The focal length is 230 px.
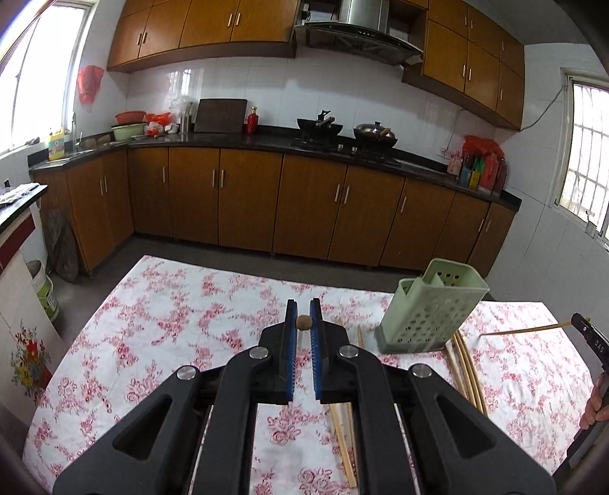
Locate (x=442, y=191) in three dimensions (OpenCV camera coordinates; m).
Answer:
(0.922, -0.370, 1.332)

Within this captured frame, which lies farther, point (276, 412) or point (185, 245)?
point (185, 245)

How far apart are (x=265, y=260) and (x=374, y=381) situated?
1.55 metres

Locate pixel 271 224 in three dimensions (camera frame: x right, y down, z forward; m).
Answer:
(-0.202, -0.146, 1.479)

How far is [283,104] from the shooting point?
158.7 cm

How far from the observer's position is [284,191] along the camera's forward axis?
4.491ft

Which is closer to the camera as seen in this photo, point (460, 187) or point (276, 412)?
point (276, 412)

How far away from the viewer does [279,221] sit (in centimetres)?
146.8

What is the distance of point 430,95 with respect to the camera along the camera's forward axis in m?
1.48

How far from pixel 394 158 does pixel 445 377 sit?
1.77 m

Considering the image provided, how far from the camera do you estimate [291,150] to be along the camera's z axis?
49.22 inches

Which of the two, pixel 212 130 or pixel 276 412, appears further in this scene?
pixel 212 130

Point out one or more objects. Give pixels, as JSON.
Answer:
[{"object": "chopsticks", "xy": [345, 449]}]

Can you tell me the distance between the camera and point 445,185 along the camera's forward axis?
131.1 centimetres

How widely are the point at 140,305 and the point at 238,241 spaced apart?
125.9cm

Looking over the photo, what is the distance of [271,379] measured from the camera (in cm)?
6.7

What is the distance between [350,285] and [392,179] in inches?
28.23

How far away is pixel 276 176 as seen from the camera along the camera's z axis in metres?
1.32
